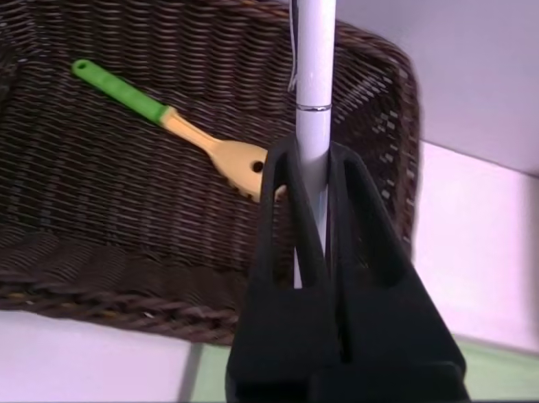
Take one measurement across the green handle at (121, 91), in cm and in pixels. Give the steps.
Real size ≈ 7.5 cm
Endpoints: (74, 63), (162, 115)
Size in pixels = √((162 − 74)² + (115 − 63)²) = 102 px
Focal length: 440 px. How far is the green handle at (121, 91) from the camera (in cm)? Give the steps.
Distance = focal length × real size ÷ size in pixels = 440 × 7.5 ÷ 102 = 32.4 cm
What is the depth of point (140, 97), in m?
0.32
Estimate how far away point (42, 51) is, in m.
0.32
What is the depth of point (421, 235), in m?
0.38
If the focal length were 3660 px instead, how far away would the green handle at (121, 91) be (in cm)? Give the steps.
Distance = focal length × real size ÷ size in pixels = 3660 × 7.5 ÷ 102 = 269.1 cm
